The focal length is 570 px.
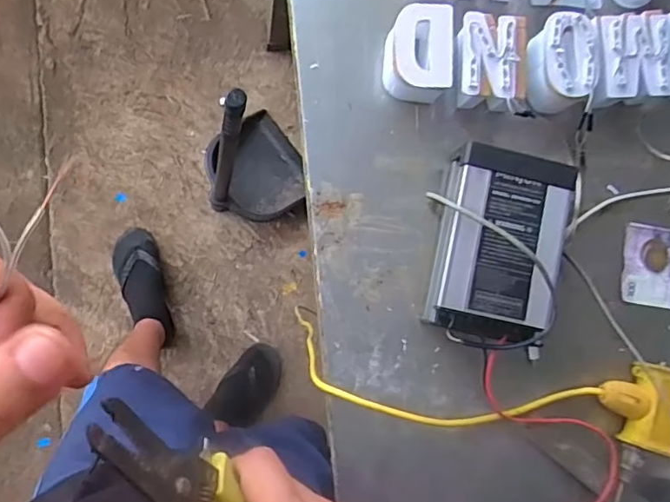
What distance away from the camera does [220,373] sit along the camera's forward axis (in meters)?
1.269

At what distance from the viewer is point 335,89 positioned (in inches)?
23.19

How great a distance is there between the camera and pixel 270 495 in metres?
0.268

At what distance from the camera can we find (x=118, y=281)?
123.9 cm

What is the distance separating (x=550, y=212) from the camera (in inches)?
22.10

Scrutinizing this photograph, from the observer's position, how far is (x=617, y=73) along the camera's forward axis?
593mm

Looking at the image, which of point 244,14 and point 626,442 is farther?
point 244,14

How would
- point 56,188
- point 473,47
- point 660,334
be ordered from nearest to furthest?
point 473,47, point 660,334, point 56,188

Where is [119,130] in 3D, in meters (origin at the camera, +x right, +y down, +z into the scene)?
(-0.512, -0.285, 1.318)

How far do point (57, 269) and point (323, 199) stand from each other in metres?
0.935

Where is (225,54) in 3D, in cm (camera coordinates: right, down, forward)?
(-26.9, -48.1, 137.6)

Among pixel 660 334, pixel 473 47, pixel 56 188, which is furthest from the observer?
pixel 56 188

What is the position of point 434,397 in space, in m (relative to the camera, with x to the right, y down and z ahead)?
(0.098, 0.145, 0.571)

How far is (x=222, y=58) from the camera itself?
54.08 inches

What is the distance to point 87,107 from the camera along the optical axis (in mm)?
1313

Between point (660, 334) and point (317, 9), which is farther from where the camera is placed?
point (660, 334)

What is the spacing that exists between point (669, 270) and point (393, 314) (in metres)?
0.314

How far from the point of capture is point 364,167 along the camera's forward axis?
58.4 centimetres

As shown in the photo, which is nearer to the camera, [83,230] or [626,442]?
[626,442]

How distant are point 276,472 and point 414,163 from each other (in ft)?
1.263

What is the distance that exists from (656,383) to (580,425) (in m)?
0.080

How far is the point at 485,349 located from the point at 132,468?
41.5cm

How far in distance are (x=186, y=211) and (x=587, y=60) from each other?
943 mm
